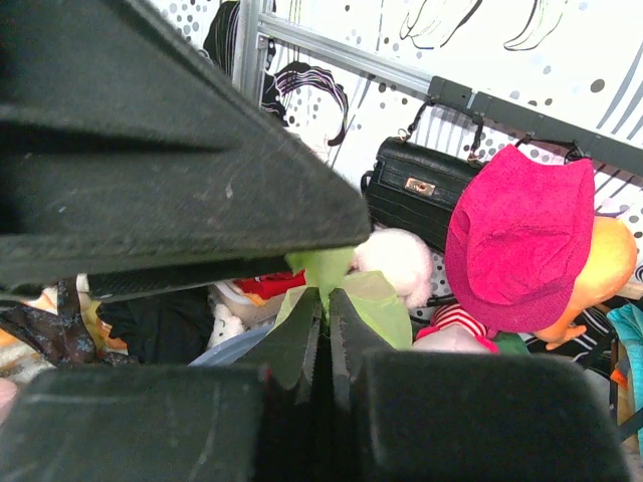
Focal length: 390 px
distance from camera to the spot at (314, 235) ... 3.6 in.
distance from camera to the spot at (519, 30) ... 19.8 in.
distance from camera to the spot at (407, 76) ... 23.2 in.
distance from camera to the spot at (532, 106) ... 20.4 in.
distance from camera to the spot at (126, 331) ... 21.6 in.
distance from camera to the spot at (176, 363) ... 21.9 in.
